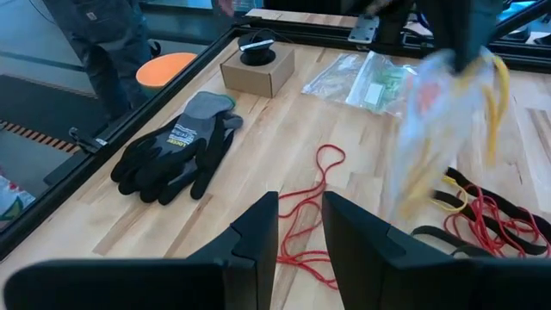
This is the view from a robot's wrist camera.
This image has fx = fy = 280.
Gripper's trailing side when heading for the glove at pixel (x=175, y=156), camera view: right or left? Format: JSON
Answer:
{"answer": "right"}
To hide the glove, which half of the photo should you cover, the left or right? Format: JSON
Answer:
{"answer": "left"}
